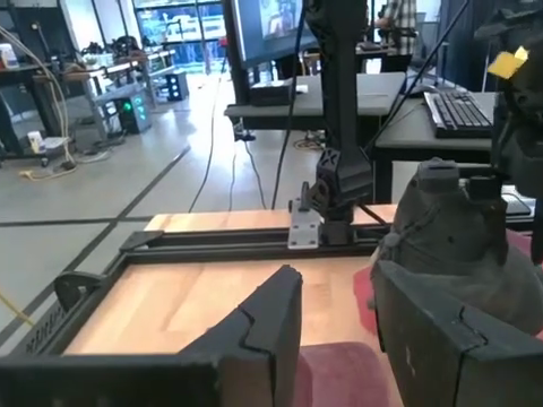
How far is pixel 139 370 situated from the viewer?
1.42 inches

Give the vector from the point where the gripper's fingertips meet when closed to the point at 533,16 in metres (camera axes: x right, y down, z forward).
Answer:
(0.176, -0.160, 0.149)

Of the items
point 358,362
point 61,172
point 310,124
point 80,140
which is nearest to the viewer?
point 358,362

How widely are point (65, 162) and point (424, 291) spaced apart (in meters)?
4.553

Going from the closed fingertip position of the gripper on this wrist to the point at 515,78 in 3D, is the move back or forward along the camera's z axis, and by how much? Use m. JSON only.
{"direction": "forward", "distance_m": 0.157}

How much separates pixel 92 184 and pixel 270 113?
2.988 metres

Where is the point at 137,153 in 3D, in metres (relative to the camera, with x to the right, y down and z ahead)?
(-1.490, -0.563, 4.234)

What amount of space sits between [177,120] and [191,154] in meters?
1.597

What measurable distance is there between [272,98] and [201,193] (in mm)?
2081

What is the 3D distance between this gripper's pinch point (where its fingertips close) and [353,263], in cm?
49.0

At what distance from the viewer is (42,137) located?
4.342 metres

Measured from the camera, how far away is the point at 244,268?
1.972 ft

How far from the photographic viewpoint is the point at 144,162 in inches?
154.42

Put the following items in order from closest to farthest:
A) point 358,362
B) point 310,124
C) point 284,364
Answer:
point 284,364
point 358,362
point 310,124

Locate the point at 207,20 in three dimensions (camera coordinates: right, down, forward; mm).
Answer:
(-863, -2497, 5097)

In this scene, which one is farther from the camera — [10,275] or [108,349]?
[10,275]

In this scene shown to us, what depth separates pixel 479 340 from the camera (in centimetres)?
5.7

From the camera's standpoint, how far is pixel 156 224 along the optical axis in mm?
772

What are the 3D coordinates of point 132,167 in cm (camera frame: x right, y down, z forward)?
(-138.5, -35.8, 380.9)

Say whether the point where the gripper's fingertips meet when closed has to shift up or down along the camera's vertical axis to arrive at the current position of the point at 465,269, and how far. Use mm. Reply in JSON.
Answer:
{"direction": "down", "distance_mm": 42}

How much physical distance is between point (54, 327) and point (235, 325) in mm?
542

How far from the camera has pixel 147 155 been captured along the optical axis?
13.481 ft

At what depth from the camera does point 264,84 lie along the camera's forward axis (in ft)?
3.409

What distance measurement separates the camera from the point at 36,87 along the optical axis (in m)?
4.044

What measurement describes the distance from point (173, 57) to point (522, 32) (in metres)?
5.649

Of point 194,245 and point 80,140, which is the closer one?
point 194,245

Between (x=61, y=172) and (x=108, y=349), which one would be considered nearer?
(x=108, y=349)
